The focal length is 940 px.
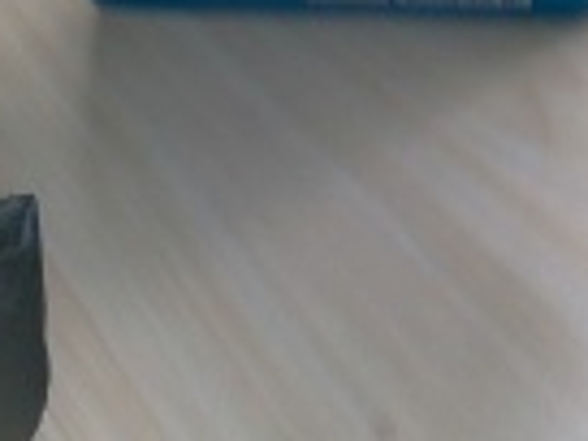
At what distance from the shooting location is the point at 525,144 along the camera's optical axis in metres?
0.265

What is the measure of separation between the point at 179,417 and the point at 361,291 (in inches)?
2.25

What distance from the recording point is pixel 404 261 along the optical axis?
252 millimetres

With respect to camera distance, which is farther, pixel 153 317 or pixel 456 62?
pixel 456 62

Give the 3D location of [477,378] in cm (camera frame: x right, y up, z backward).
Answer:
(4.5, -3.8, -23.1)

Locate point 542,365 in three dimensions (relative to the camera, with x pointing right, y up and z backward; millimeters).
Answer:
(60, -35, -229)

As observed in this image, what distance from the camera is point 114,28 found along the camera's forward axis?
1.068 feet

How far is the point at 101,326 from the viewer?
260mm

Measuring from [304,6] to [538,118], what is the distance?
86mm

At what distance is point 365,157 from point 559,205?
5.7 centimetres

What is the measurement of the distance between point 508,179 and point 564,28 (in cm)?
5.8

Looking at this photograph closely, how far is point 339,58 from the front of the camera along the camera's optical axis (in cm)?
29.6

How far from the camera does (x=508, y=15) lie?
0.953 ft

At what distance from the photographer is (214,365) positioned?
247mm

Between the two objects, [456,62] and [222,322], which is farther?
[456,62]

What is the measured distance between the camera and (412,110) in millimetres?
280

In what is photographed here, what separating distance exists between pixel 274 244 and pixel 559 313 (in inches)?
3.09

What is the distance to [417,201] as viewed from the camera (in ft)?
0.858

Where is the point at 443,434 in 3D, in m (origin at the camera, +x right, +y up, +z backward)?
(0.035, -0.051, -0.225)

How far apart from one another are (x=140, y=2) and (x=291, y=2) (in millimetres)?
55
